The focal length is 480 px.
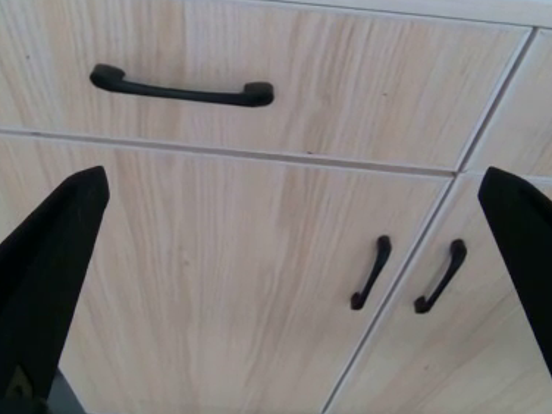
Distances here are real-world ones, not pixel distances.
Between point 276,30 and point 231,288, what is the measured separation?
1.022ft

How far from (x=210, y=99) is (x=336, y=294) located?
29.4 cm

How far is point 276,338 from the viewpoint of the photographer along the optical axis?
0.631 metres

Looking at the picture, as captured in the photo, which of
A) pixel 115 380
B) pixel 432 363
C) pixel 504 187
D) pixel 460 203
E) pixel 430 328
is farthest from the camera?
pixel 115 380

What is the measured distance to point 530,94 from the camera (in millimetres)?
324

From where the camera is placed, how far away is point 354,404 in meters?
0.823

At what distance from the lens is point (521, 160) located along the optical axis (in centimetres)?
37.1

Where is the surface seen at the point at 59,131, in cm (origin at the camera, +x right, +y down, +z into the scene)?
(-15.7, -5.5, 36.1)

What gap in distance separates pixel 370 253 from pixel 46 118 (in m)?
0.299

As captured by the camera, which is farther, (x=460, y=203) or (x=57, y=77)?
(x=460, y=203)

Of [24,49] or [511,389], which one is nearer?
[24,49]

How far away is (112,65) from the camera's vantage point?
31.3 cm

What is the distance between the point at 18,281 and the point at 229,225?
35.8cm

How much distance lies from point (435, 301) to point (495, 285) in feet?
0.208

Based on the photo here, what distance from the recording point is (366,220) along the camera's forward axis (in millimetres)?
432

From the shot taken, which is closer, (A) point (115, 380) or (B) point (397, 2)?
(B) point (397, 2)

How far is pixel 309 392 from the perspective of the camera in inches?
30.91

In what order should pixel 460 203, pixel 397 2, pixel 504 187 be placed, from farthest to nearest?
pixel 460 203, pixel 397 2, pixel 504 187

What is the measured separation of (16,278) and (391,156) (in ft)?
1.041

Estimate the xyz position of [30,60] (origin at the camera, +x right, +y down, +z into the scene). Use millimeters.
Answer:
(-156, -93, 314)

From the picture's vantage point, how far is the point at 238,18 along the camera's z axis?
0.934 ft

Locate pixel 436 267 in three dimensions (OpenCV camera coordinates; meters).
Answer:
(0.158, 0.060, 0.490)

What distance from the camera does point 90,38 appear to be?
298 mm
